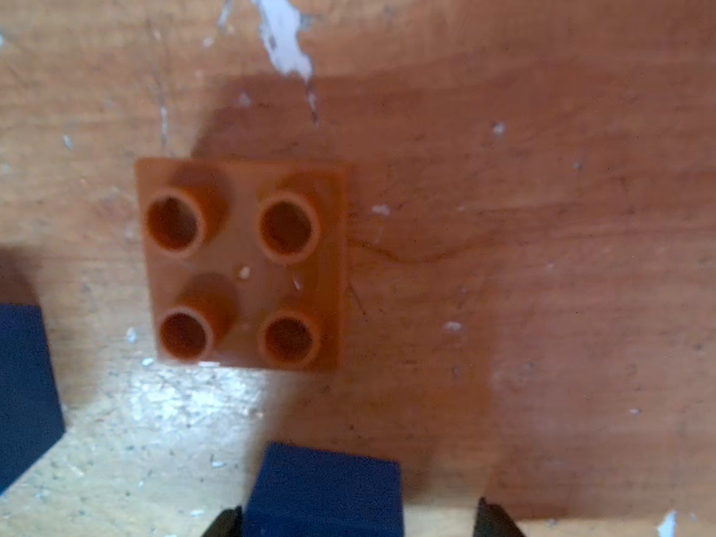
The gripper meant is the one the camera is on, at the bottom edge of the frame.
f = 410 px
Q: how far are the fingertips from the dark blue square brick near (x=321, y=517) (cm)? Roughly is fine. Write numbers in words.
Two centimetres

